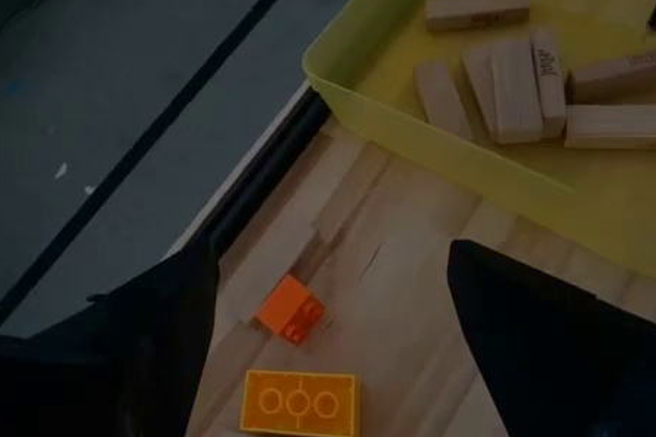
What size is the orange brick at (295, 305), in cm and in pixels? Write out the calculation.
Actual size ~ 3.1 cm
Edge pixels: (274, 332), (308, 290)
Size in pixels = sqrt((308 - 274)**2 + (332 - 290)**2) = 54 px
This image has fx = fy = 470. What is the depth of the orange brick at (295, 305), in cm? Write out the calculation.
Depth = focal length * actual size / size in pixels = 470 * 3.1 / 54 = 27.0 cm
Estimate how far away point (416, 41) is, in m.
0.380
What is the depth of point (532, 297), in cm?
7.7
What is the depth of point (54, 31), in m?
2.138
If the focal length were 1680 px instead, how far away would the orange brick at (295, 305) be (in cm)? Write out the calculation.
Depth = focal length * actual size / size in pixels = 1680 * 3.1 / 54 = 96.4 cm
